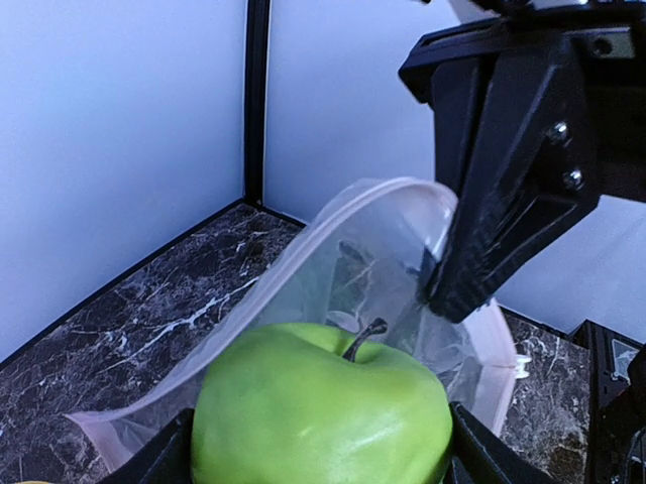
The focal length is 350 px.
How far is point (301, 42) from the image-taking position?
53.4 cm

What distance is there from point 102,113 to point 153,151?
115mm

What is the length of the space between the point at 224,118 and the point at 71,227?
1.096 ft

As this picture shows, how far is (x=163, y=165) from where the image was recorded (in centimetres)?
51.9

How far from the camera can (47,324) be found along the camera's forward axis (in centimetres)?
40.2

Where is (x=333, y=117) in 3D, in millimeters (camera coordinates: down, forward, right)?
(-220, 581, 34)

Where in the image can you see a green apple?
[323,408]

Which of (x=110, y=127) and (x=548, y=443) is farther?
(x=110, y=127)

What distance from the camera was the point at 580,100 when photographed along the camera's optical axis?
0.07 metres

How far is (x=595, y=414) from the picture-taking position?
13.03 inches

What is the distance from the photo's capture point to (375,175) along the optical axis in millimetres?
598

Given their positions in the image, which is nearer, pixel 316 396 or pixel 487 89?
pixel 316 396

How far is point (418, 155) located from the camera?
53.8 cm

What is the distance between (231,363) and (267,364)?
0.01 meters

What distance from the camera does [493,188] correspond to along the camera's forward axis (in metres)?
0.08

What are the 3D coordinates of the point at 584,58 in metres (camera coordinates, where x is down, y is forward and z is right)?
(-0.056, 0.072, 0.082)

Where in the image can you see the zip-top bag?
(338, 253)

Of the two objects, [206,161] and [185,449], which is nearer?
[185,449]

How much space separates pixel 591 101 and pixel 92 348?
0.52 m
